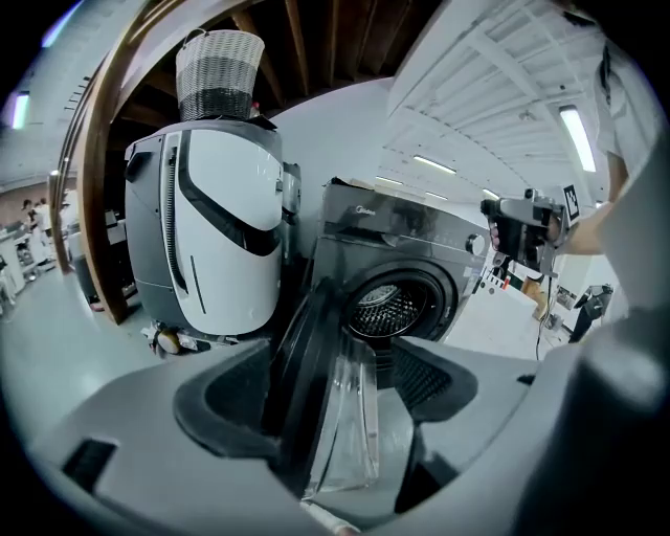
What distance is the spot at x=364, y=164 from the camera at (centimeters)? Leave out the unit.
162.3
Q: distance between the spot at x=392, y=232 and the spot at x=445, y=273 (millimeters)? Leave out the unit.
236
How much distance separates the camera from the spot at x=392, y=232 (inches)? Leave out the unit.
15.4
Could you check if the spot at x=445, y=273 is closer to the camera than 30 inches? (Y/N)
Y
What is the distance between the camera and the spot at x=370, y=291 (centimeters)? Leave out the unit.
45.8
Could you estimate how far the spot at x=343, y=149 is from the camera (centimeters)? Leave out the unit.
151.5
